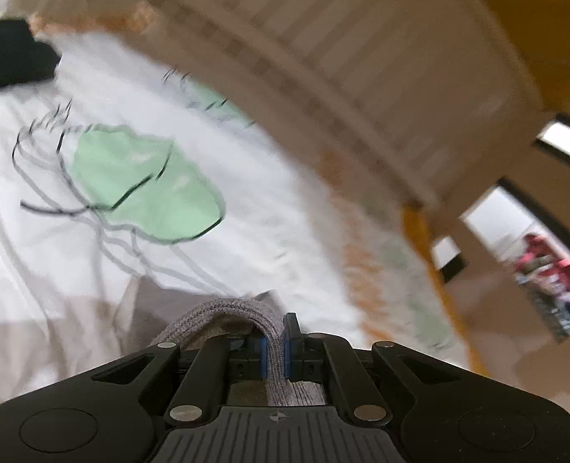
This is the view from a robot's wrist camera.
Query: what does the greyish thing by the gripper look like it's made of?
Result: soft fabric
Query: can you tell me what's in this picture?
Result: a black gripper is at a bunched-up greyish cloth on a white printed sheet, with a blurry brown background.
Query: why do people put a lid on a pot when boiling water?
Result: it keeps the heat in so the water boils faster.
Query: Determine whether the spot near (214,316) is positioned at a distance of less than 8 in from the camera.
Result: yes
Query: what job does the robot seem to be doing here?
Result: picking up or handling cloth
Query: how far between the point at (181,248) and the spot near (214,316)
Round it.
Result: 8 in
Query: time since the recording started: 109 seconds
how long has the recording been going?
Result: it's been going for 109 seconds.
